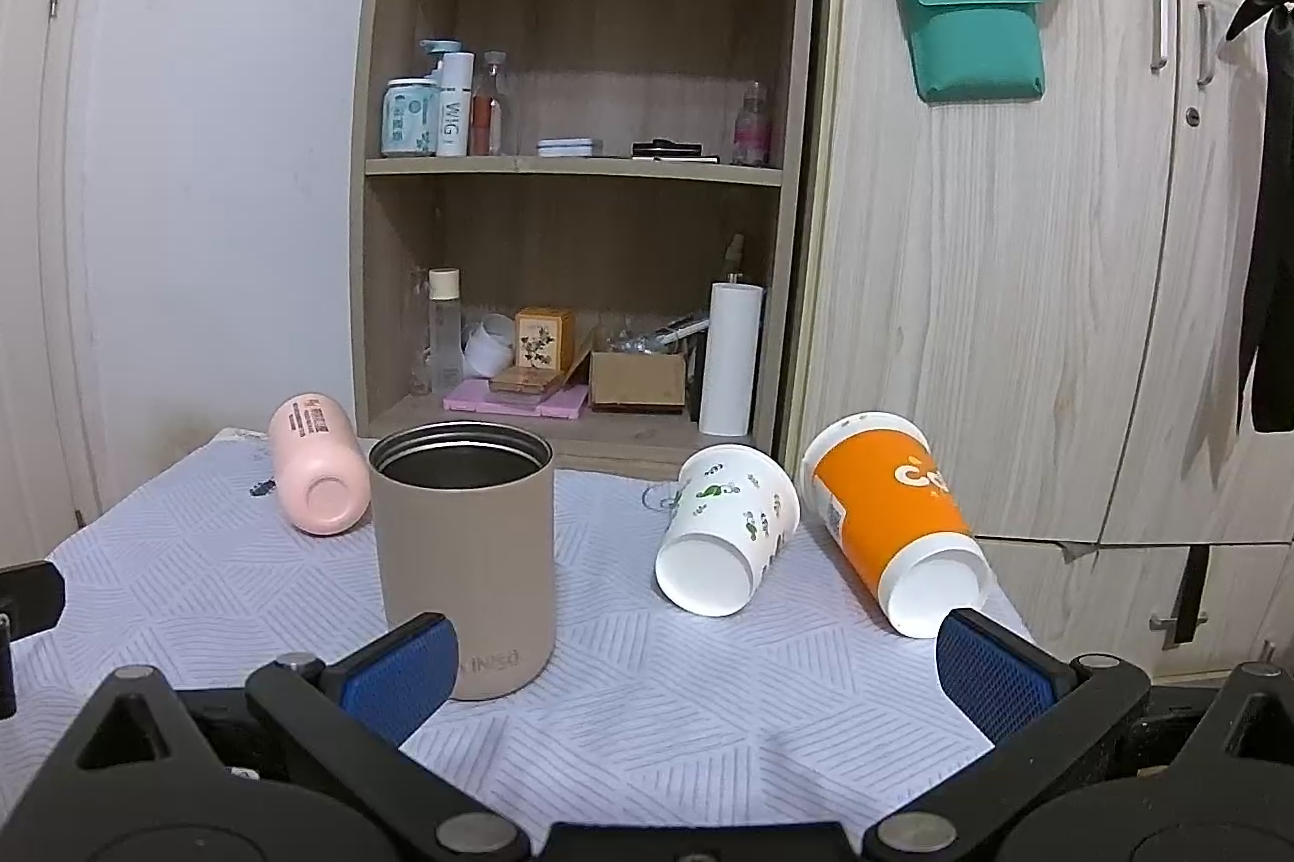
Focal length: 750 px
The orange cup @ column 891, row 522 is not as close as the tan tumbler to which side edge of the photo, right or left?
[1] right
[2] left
2
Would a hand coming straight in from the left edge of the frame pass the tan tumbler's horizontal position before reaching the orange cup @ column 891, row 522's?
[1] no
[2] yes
2
